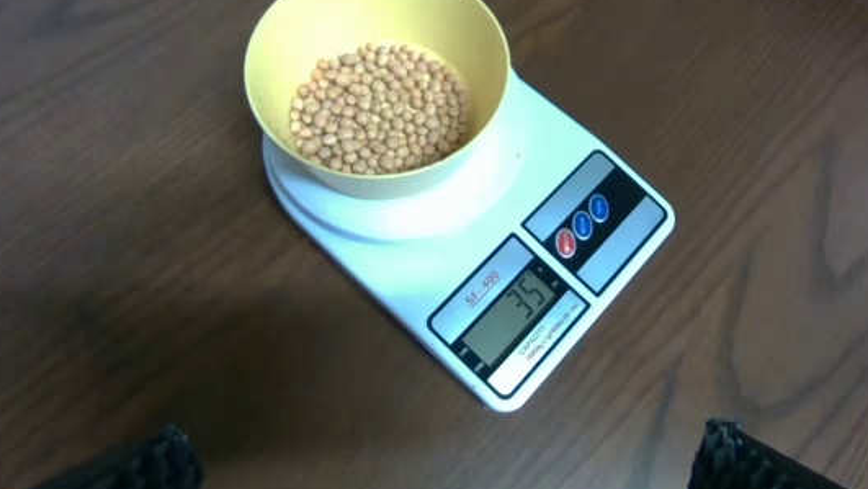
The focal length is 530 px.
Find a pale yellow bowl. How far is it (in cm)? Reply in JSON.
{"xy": [339, 12], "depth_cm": 27.1}
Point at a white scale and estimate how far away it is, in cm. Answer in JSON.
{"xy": [496, 257], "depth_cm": 27.4}
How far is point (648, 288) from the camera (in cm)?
29.5
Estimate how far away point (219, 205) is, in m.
0.298
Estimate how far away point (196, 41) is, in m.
0.342
